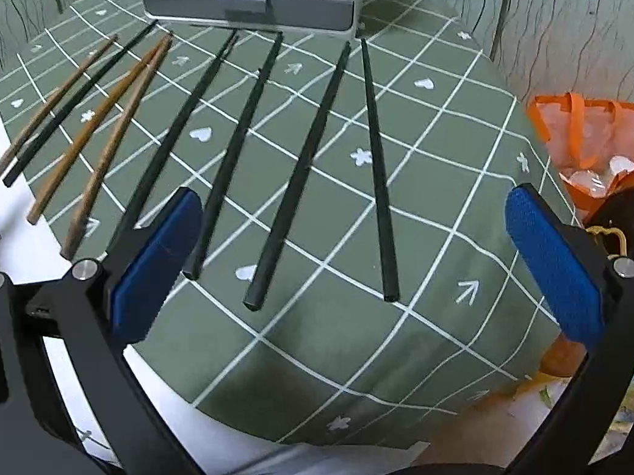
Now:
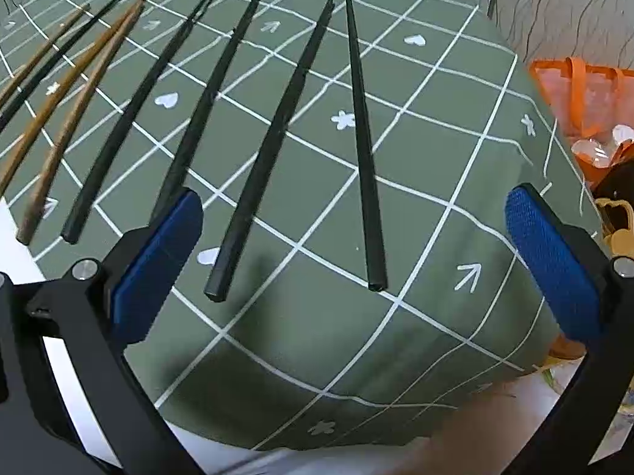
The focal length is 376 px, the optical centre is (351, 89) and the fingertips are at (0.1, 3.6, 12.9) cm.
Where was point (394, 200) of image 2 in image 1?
[405, 226]
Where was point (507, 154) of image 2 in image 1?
[503, 188]
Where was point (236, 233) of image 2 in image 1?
[270, 253]
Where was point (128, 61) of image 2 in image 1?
[161, 94]
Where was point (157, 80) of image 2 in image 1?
[190, 114]
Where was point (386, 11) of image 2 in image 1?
[398, 55]
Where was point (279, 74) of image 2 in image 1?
[303, 114]
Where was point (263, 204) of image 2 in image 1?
[292, 229]
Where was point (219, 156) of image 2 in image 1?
[252, 186]
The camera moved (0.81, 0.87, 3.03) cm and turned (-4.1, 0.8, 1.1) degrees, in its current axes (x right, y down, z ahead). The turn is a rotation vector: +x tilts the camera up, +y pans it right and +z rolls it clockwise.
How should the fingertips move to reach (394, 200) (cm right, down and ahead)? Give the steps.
Match in image 1: (405, 226)
Lens distortion: small
With the camera's turn undone = (405, 226) rotated by (4.1, -0.8, -1.1) degrees = (401, 195)
Shift in x = 401 − 394 = 7 px, too small to triangulate
Depth ≈ 16.7 cm
Right of the camera ≈ 1.9 cm
Down from the camera ≈ 5.1 cm
Offset = (right, down, depth) − fingertips = (1.9, 5.1, 16.7) − (0.1, 3.6, 12.9) = (1.8, 1.5, 3.8) cm
Would the fingertips close on that exact spot? no
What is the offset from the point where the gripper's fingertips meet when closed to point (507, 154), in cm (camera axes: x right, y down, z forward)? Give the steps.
Match in image 1: (503, 188)
Lens distortion: too large to triangulate
Depth ≈ 18.2 cm
Right of the camera ≈ 8.1 cm
Down from the camera ≈ 3.4 cm
Offset = (right, down, depth) − fingertips = (8.1, 3.4, 18.2) − (0.1, 3.6, 12.9) = (8.0, -0.2, 5.3) cm
Would the fingertips close on that exact spot? no
